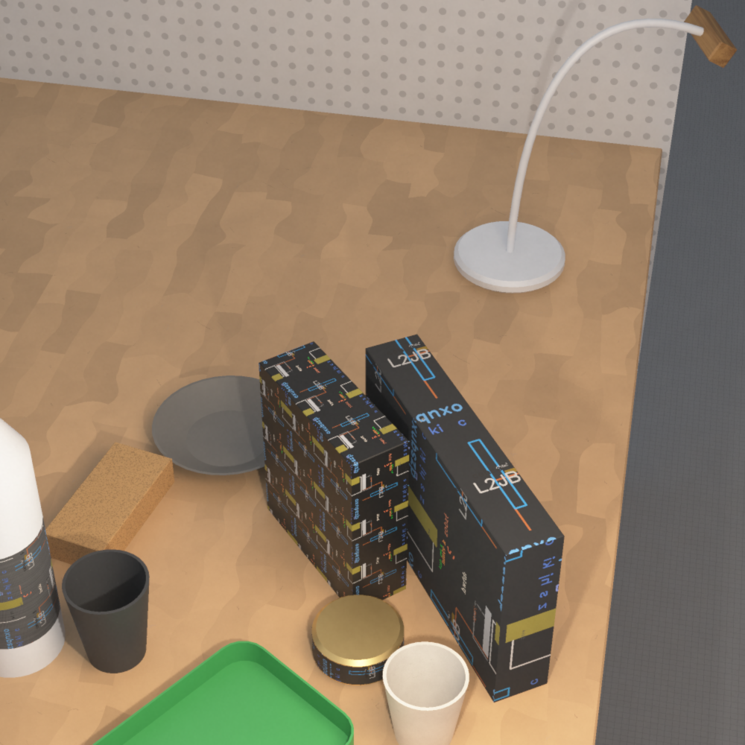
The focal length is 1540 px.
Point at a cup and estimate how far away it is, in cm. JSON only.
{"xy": [425, 687], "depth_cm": 136.0}
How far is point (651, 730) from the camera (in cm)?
214.9
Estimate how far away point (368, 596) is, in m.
1.43
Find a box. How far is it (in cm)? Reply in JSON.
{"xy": [471, 523], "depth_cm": 131.6}
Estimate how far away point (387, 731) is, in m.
1.36
